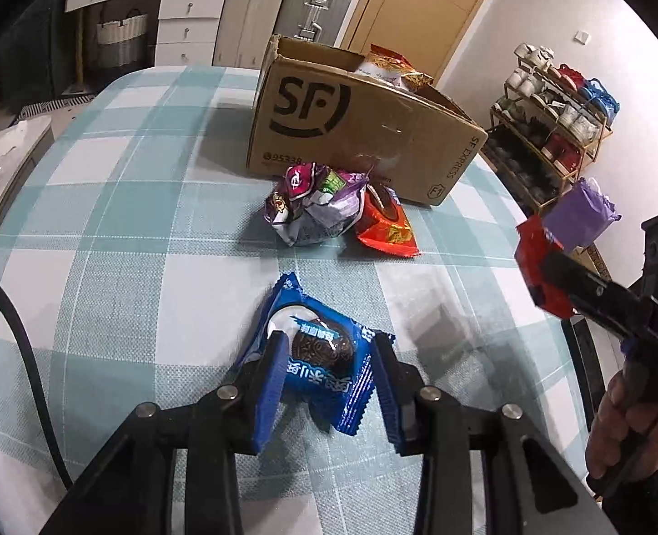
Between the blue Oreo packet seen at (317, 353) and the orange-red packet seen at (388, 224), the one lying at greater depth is the orange-red packet.
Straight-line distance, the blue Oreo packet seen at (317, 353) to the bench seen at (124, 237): 6.2 inches.
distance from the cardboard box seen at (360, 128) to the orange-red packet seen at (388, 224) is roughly 3.2 inches
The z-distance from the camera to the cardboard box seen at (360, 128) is 8.0 inches.
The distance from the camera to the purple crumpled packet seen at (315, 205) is 6.5 inches.
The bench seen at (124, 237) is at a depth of 6.3 inches.
